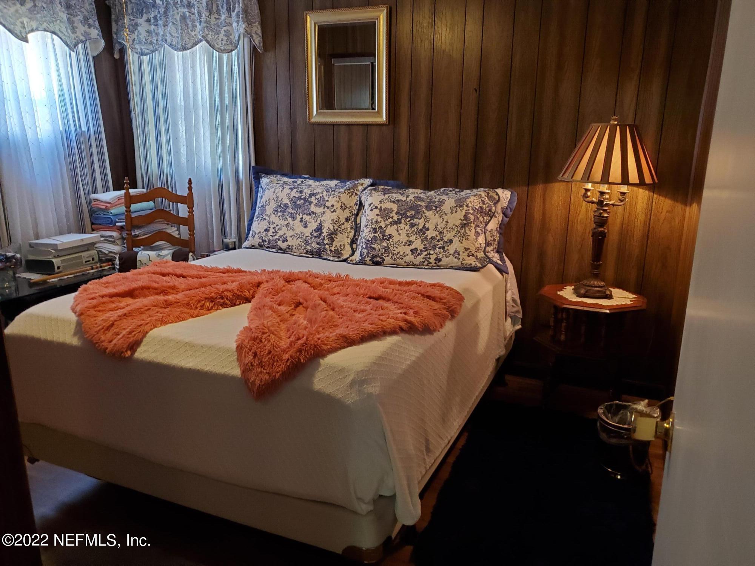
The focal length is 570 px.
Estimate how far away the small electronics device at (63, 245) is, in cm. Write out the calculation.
Opposite edges: (27, 251), (100, 238)
Physical span ≈ 42.0 cm
Apparent span = sqrt((100 - 27)^2 + (251 - 238)^2) = 74 px
Depth = focal length * physical span / apparent span = 570 * 42.0 / 74 = 323.5 cm
